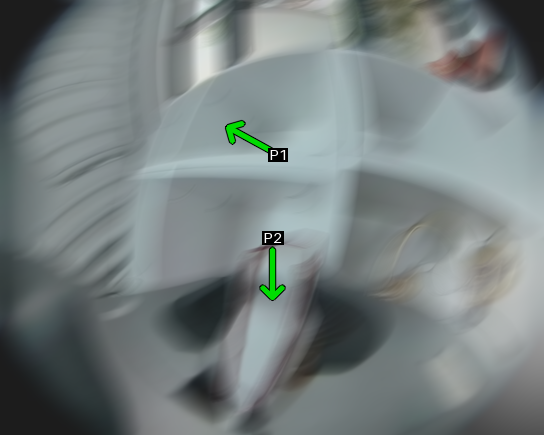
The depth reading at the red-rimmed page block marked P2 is nine centimetres.
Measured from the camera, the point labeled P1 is thirty-five centimetres away.
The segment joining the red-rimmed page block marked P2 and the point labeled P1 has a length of forty-five centimetres.
